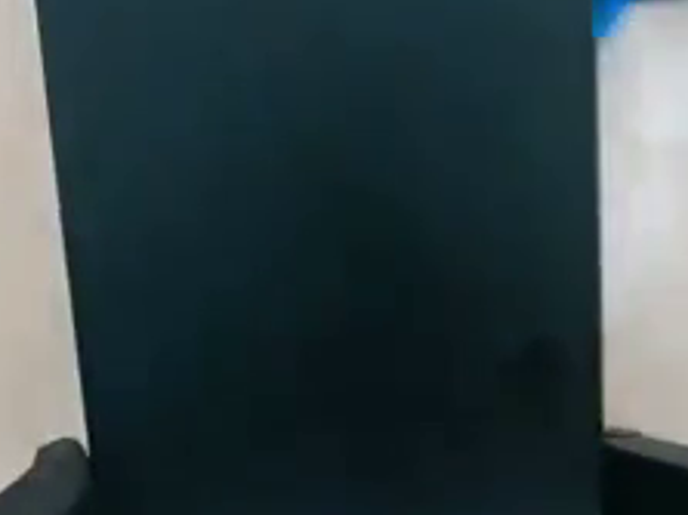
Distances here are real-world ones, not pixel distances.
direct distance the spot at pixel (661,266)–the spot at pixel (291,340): 93 millimetres
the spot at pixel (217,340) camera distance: 90 millimetres
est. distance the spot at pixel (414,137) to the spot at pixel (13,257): 97 millimetres
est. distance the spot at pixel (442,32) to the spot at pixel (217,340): 33 millimetres
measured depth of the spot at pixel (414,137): 86 millimetres
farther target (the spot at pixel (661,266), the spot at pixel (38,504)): the spot at pixel (661,266)
